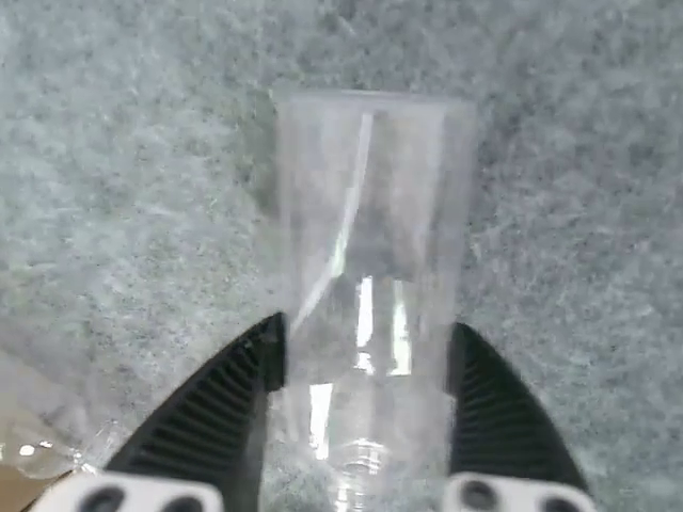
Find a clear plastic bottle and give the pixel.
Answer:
[367, 193]

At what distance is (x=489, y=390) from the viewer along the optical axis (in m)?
0.10

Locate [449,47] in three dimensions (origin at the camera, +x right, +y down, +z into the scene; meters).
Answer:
(0.025, -0.054, 0.125)

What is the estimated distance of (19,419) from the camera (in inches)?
7.64

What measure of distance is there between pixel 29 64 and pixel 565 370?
19.1 cm

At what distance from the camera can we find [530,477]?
82 mm

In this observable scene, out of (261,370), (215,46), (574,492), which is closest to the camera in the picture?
(574,492)

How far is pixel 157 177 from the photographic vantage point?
0.15 metres

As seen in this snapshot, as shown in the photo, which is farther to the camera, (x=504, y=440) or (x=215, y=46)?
(x=215, y=46)

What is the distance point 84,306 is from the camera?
0.577ft

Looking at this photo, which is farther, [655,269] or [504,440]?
[655,269]

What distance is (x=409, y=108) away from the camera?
0.12 meters

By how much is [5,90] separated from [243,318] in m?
0.11

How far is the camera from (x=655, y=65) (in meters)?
0.12

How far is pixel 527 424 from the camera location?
9.4cm

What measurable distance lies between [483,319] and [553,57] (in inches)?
2.83

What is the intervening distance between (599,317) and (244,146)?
113 millimetres

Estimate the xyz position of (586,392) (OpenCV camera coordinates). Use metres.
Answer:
(0.068, 0.039, 0.140)
